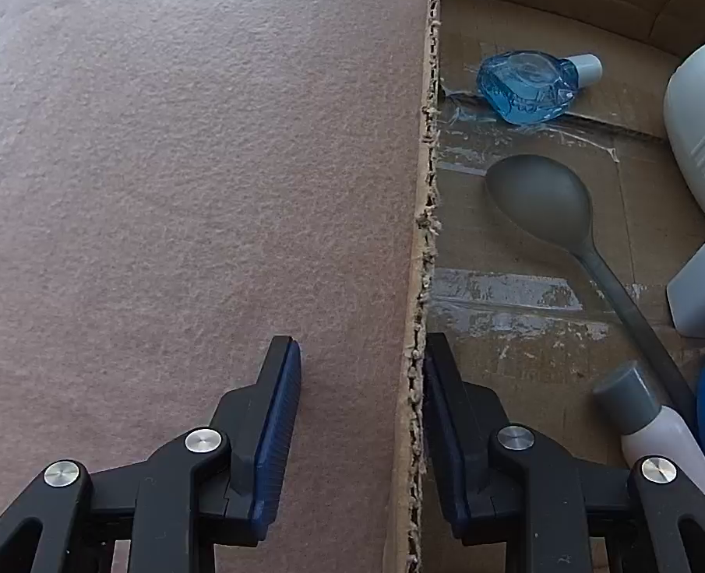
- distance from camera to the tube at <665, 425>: 4.2 inches
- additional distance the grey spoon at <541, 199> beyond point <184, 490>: 3.3 inches
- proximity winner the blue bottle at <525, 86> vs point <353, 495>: point <353, 495>
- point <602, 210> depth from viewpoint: 6.1 inches
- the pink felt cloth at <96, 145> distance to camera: 6.0 inches
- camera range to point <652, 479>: 2.6 inches
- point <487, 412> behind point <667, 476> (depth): 1.0 inches
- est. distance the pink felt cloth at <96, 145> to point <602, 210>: 7.4 inches
